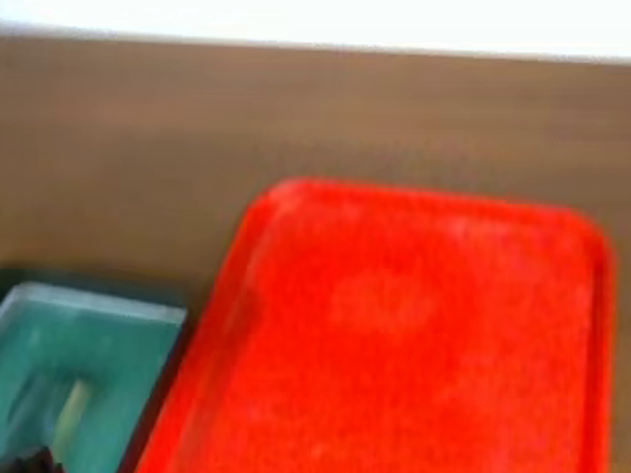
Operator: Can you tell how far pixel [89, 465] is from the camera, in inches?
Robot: 18.5 inches
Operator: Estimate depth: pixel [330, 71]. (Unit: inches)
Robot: 27.5 inches
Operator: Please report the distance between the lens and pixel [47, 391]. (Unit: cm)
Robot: 51.3 centimetres
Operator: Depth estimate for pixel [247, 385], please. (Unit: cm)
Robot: 49.3 centimetres
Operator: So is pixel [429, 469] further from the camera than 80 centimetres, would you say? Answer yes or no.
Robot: No
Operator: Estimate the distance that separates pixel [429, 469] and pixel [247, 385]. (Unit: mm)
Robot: 147 millimetres
